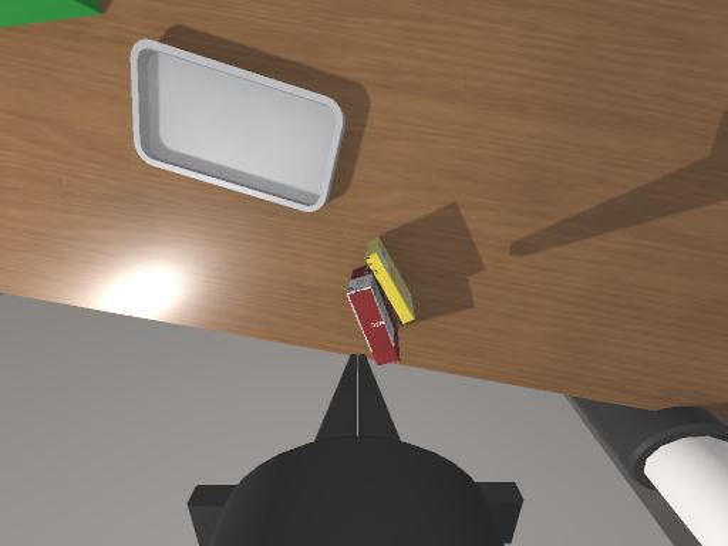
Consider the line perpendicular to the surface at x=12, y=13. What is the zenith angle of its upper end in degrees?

about 90 deg

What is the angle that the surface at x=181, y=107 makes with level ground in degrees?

about 0 deg

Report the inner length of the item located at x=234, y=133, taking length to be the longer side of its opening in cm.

about 12 cm

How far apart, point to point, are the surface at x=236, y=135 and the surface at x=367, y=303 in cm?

about 14 cm

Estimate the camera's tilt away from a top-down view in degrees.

about 23 deg

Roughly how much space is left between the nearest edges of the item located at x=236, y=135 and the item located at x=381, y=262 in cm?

about 4 cm

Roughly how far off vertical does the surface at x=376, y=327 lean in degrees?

about 89 deg

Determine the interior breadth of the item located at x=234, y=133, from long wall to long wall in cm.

about 6 cm

